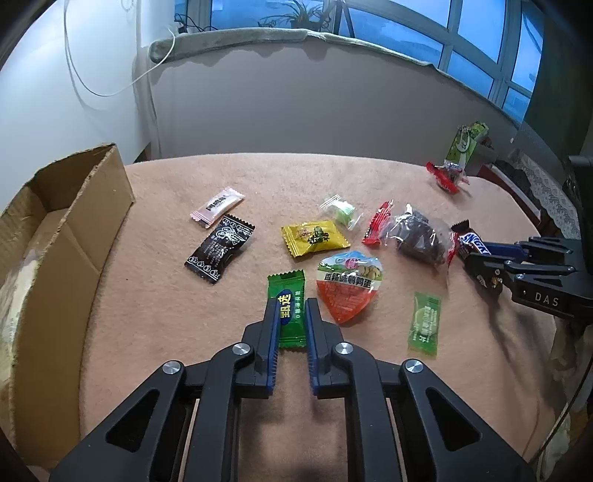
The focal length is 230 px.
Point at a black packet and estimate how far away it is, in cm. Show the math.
Location: (221, 248)
Endpoints: (206, 236), (234, 256)
Span in pixels = √((234 - 206)² + (256 - 236)²) = 34 px
Actual span ≈ 2.4 cm
Depth = focal length · actual span / span in pixels = 230 · 2.4 / 34 = 16.2 cm
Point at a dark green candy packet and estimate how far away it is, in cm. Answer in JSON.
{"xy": [288, 304], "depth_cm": 12.5}
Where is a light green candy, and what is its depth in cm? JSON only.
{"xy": [424, 323], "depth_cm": 13.1}
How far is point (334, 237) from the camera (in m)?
0.171
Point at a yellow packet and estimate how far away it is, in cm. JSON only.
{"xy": [315, 237], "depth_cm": 16.5}
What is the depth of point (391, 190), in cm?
23.2
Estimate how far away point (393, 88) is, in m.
0.529
